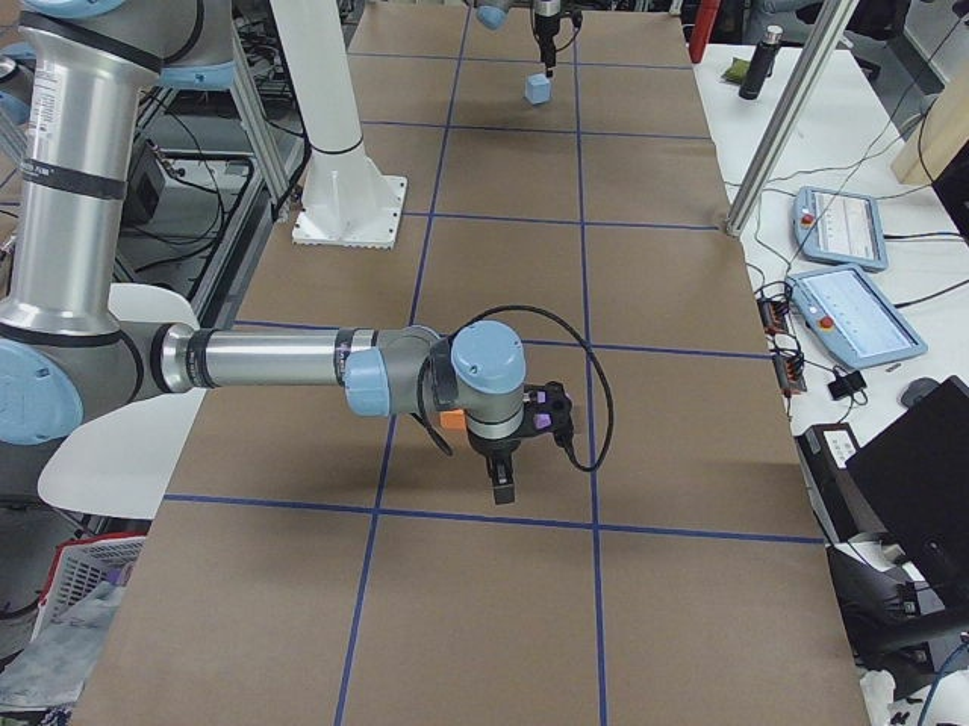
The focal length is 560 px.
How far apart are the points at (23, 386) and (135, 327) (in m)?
0.171
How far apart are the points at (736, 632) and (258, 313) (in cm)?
113.5
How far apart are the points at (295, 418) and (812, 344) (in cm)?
121.3
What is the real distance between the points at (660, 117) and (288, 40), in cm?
116.0
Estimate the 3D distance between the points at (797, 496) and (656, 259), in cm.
63.2
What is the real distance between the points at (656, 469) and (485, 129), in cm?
115.3
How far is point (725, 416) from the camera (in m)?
1.129
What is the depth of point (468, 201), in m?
1.508
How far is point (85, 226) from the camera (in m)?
0.567
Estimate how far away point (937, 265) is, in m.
1.525
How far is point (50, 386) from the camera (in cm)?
55.7
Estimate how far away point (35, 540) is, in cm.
170.1
